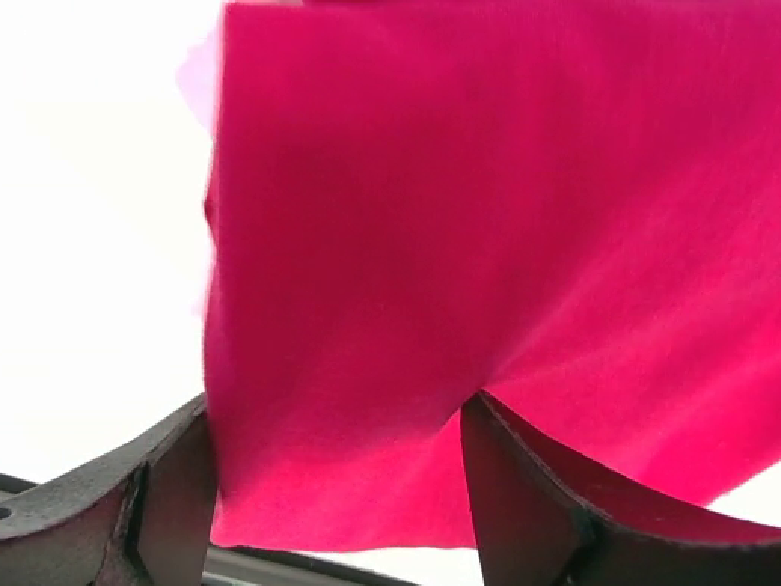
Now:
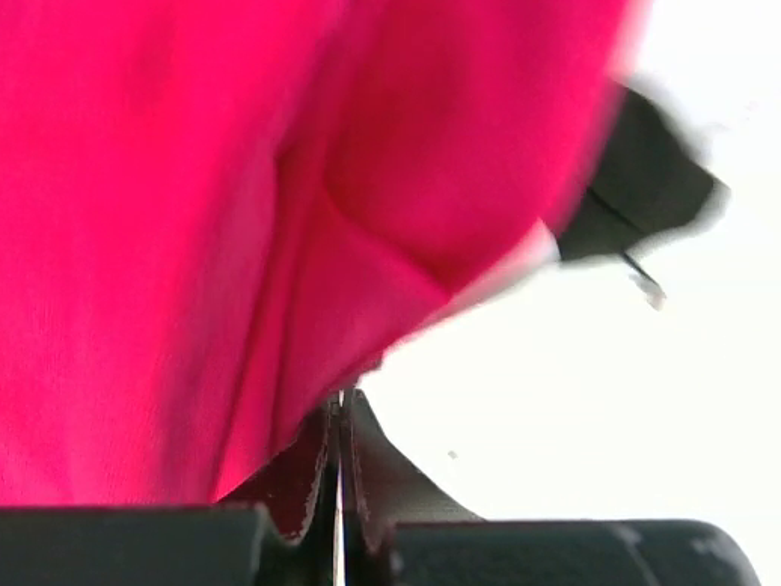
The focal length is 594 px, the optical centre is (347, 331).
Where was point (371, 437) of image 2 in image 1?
on the gripper
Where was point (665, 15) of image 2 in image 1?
out of view
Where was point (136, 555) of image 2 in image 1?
on the gripper
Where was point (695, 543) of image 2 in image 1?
on the gripper
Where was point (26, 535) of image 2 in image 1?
on the gripper
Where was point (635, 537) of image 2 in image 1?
on the gripper
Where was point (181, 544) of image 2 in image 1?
on the gripper
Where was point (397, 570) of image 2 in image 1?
on the gripper
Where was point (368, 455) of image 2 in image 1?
on the gripper
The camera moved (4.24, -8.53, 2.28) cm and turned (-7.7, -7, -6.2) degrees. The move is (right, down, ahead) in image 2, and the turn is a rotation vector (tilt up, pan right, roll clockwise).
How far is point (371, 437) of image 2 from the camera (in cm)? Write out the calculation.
Match in image 1: it moves with the camera, so can't triangulate
Depth: about 11.2 cm
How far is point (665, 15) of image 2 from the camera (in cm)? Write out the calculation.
Match in image 1: out of view, so can't triangulate
Depth: about 12.9 cm
